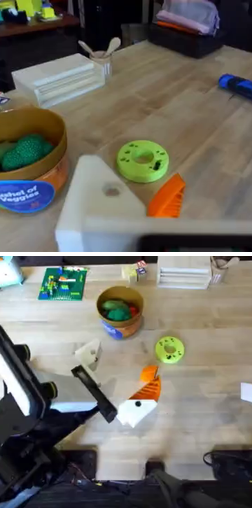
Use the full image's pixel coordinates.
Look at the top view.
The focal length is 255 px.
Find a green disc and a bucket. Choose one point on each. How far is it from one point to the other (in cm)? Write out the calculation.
Green disc: at (143, 160), depth: about 44.1 cm
Bucket: at (12, 166), depth: about 30.3 cm
Offset in the image plane: about 15.5 cm
Depth offset = 44.1 - 30.3 = 13.8 cm
Straight-line distance = sqrt(offset in the image plane^2 + depth offset^2) = sqrt(15.5^2 + 13.8^2) = 20.8 cm
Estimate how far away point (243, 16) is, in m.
1.602
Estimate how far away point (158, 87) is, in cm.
66.9
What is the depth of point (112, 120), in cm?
54.2
